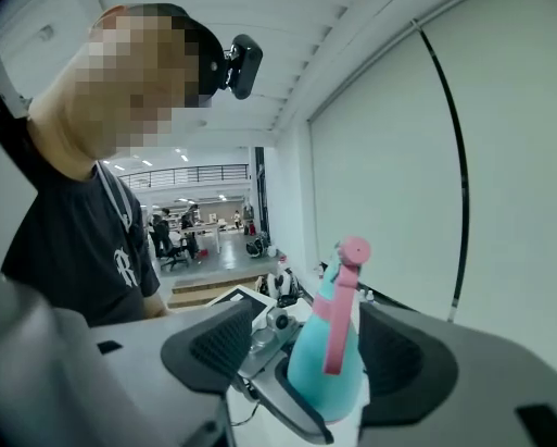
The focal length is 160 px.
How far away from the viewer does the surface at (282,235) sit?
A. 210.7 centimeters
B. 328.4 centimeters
B. 328.4 centimeters

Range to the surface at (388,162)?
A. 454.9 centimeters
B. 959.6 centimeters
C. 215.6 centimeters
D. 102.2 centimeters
D. 102.2 centimeters

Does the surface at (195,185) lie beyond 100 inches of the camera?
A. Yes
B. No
A. Yes

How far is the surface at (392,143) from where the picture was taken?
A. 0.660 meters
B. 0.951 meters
B. 0.951 meters

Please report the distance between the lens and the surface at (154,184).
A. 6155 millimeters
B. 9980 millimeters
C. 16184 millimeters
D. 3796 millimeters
A. 6155 millimeters

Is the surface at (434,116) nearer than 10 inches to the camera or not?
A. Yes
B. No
B. No

